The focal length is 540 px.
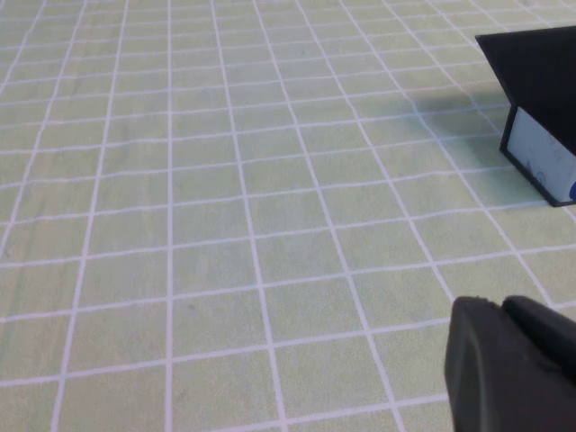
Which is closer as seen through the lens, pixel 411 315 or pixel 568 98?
pixel 411 315

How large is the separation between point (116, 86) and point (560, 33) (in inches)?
14.00

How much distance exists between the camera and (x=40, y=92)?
0.477 meters

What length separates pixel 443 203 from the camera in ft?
1.143

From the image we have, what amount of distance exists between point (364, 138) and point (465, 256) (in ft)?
0.450

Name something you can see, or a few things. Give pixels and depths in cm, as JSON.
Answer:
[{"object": "case", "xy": [540, 81], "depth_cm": 36.1}]

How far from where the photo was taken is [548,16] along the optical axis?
0.592m

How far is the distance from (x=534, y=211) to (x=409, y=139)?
107 millimetres

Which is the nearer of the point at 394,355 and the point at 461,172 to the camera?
the point at 394,355

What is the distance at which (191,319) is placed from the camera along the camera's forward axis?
0.281 m

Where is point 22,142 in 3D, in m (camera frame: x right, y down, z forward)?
(-0.199, -0.062, 0.415)

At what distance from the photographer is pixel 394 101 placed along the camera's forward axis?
1.487ft

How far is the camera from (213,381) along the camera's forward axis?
0.253 meters

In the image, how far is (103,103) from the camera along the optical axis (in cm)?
46.0

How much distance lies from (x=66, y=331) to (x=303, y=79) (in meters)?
0.307

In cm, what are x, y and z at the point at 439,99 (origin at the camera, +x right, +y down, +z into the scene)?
(12.9, -10.4, 45.4)

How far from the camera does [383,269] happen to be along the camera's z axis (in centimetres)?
30.5

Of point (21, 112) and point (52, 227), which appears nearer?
point (52, 227)
